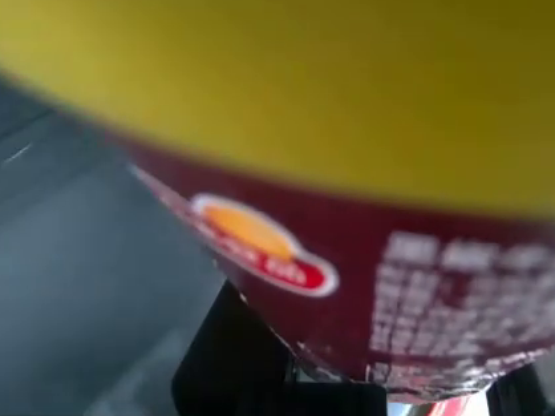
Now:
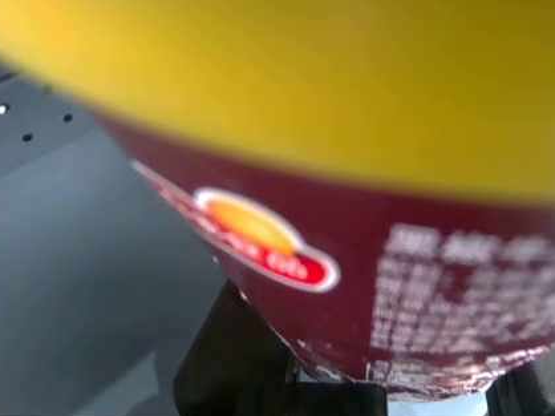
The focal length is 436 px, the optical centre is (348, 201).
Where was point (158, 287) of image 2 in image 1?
[35, 404]
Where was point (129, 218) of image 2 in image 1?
[4, 331]
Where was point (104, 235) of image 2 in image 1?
out of view
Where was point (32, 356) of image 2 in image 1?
out of view
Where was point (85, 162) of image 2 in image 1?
out of view
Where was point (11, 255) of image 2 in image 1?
out of view
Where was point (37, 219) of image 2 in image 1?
out of view
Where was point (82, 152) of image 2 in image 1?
out of view
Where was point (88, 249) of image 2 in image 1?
out of view
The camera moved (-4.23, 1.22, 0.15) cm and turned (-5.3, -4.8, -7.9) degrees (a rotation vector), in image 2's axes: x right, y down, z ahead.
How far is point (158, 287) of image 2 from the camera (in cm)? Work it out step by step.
Same point in image 1: (35, 404)
Lens distortion: small
With the camera's turn undone = (35, 404) rotated by (5.3, 4.8, 7.9) degrees = (76, 309)
Shift in x = 76 - 158 = -82 px
Pixels from centre = 76 - 348 = -272 px
Depth = (focal length · move right - pixels from centre · move ahead) / shift = (436 · (-4.23) - (-272) · 0.15) / (-82) = (-1844.28 - (-40.8)) / (-82) = -1803.48 / (-82) = 22.0 cm
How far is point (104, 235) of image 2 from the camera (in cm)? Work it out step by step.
Same point in image 1: out of view, so can't triangulate
Estimated depth ≈ 22.1 cm
